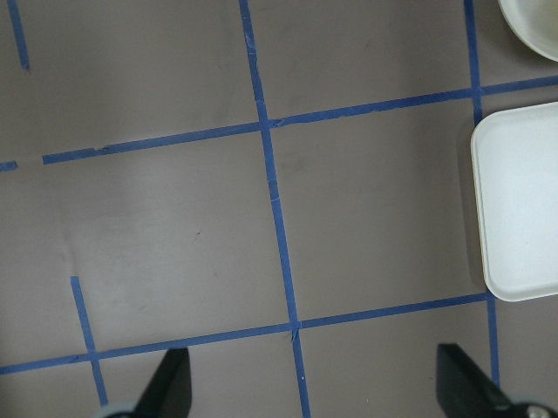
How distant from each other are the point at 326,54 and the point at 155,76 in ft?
0.614

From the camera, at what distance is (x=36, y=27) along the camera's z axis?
42.7 centimetres

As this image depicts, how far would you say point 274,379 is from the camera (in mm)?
497

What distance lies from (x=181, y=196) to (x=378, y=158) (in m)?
0.228

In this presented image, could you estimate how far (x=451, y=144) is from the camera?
0.455 meters

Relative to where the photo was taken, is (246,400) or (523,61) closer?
(523,61)

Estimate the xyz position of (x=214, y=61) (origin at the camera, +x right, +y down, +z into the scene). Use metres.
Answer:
(-0.075, -0.157, 0.436)

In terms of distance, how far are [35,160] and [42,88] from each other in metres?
0.080

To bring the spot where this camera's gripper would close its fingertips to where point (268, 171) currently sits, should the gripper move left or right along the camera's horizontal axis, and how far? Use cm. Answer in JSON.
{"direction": "left", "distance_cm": 2.9}

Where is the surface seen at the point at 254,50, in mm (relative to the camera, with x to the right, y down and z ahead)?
(-33, -169, 435)

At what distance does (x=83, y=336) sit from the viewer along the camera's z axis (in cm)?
48.4

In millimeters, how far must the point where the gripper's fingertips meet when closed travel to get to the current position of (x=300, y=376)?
369

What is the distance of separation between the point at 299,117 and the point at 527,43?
0.249m

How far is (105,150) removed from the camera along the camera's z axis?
0.449 m

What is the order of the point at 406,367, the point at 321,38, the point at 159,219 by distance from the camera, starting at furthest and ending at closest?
the point at 406,367, the point at 159,219, the point at 321,38

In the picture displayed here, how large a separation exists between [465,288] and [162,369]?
44.0cm

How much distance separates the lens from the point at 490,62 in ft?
1.450

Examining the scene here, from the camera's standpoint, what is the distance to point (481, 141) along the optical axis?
1.487 ft

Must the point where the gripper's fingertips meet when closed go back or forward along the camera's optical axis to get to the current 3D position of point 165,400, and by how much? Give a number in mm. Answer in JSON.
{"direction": "back", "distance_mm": 46}

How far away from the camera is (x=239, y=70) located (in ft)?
1.439

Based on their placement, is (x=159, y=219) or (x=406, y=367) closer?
(x=159, y=219)

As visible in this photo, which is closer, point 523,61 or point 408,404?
point 523,61

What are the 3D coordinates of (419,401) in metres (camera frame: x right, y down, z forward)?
(0.170, 0.245, 0.506)

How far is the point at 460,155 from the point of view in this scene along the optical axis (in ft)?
1.501

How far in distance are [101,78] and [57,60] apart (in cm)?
5.1

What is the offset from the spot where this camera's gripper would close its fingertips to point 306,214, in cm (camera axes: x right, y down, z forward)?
(1.5, -5.0, 30.6)

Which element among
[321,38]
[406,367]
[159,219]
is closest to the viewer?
[321,38]
